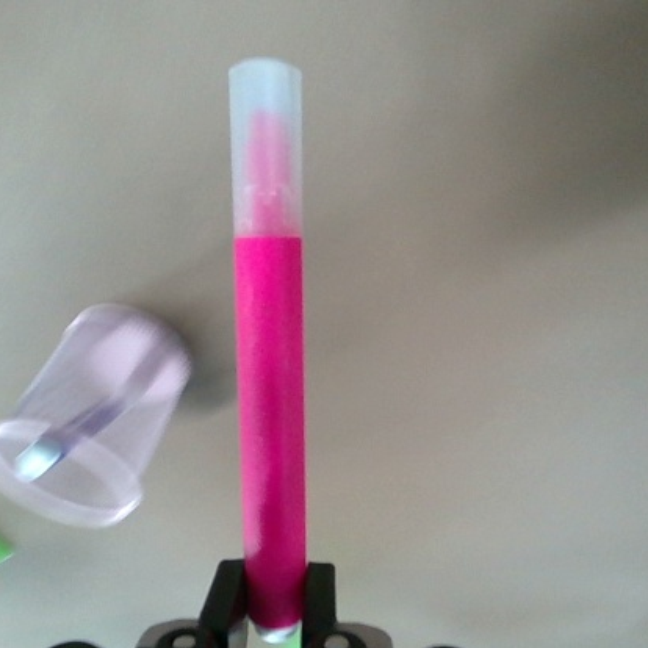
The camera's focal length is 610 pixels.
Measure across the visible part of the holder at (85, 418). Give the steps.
Actual span ≈ 8.1 cm
Opposite edges: (38, 373), (149, 462)
Apparent span = √((149 − 38)² + (462 − 373)²) = 142 px
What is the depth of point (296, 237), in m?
0.132
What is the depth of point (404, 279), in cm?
30.5
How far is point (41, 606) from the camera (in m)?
0.856
